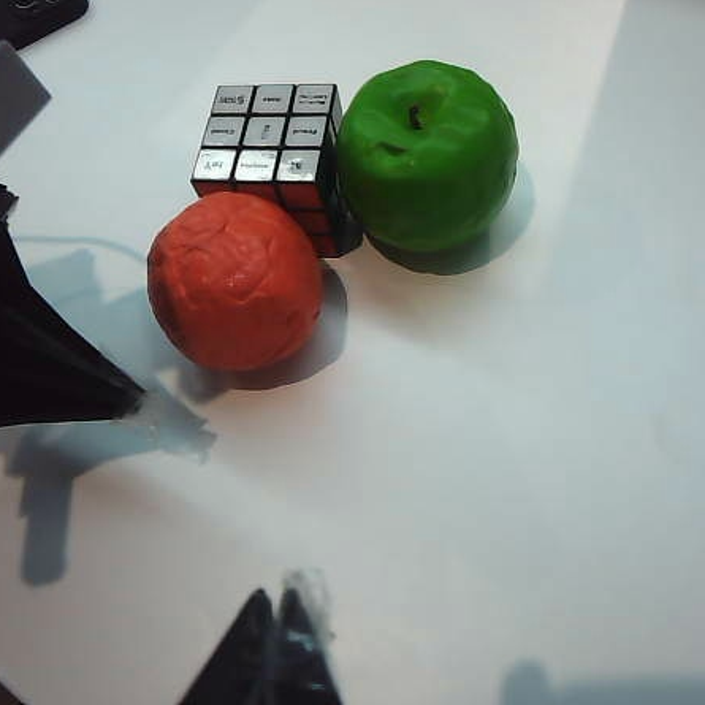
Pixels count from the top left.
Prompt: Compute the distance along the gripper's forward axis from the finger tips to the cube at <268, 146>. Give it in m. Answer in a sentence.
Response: Moving straight along its axis, the tool tip reaches the level of the cube at <268, 146> after 0.243 meters.

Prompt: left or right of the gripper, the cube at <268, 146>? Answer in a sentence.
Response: To bring the tool in line with the cube at <268, 146>, nudge it left.

